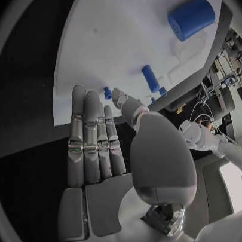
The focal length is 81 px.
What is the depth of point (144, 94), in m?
0.254
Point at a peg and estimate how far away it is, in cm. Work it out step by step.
Pixel: (150, 78)
Edge pixels: (144, 65), (156, 92)
Span in pixels = √((156 − 144)² + (92 − 65)²) = 30 px
True span ≈ 4.2 cm
Distance = focal length × true span / span in pixels = 81 × 4.2 / 30 = 11.3 cm
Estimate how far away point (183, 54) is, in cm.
12.7
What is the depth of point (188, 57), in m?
0.137
